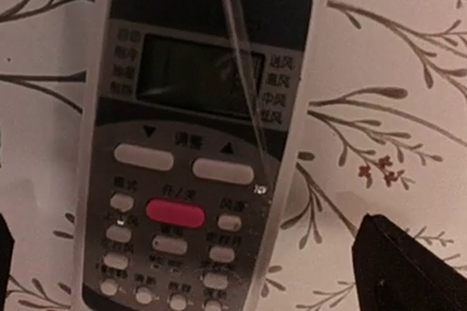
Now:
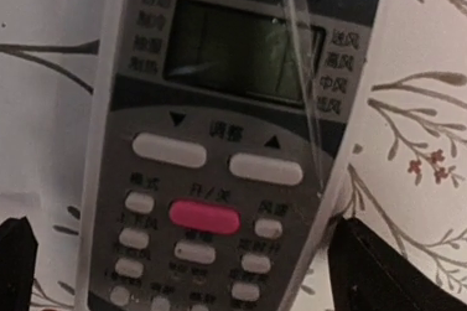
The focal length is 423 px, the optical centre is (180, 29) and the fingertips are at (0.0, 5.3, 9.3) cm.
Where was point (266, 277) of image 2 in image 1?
[232, 267]
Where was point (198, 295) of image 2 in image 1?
[176, 285]
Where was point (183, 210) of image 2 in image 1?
[158, 206]
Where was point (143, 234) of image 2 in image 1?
[126, 230]
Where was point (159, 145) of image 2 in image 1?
[135, 153]
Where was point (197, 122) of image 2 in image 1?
[165, 133]
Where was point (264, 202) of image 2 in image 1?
[224, 200]
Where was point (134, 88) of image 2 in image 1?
[114, 107]
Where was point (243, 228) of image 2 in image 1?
[208, 222]
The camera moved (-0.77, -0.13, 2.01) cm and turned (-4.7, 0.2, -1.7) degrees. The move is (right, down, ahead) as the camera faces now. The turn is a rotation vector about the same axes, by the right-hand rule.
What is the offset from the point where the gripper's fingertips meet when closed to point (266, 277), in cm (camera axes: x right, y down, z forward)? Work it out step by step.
Match in image 1: (232, 267)
Lens distortion: significant, but it mostly cancels in the depth
Corrected for the turn = (232, 267) rotated by (4.7, -0.2, 1.7) degrees = (222, 224)
Shift in y = 224 - 277 = -53 px
Pixels from centre = 224 - 29 = 195 px
Depth = (focal length × move down - pixels from centre × move ahead) / shift = (423 × (-0.13) - 195 × 2.01) / (-53) = (-54.99 - 391.95) / (-53) = -446.94 / (-53) = 8.4 cm
Right of the camera ≈ 2.0 cm
Down from the camera ≈ 5.7 cm
From the fingertips = (right, down, depth) - fingertips = (2.0, 5.7, 8.4) - (0.0, 5.3, 9.3) = (2.0, 0.4, -0.9) cm
Between the fingers? yes
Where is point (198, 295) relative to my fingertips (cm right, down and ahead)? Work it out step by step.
Match in image 1: (176, 285)
Lens distortion: significant, but it mostly cancels in the depth
Corrected for the turn = (176, 285) rotated by (4.7, -0.2, 1.7) degrees = (168, 240)
Shift in y = 240 - 295 = -55 px
Pixels from centre = 240 - 29 = 211 px
Depth = (focal length × move down - pixels from centre × move ahead) / shift = (423 × (-0.13) - 211 × 2.01) / (-55) = (-54.99 - 424.11) / (-55) = -479.1 / (-55) = 8.7 cm
Right of the camera ≈ 0.4 cm
Down from the camera ≈ 6.3 cm
From the fingertips = (right, down, depth) - fingertips = (0.4, 6.3, 8.7) - (0.0, 5.3, 9.3) = (0.4, 1.0, -0.6) cm
Between the fingers? yes
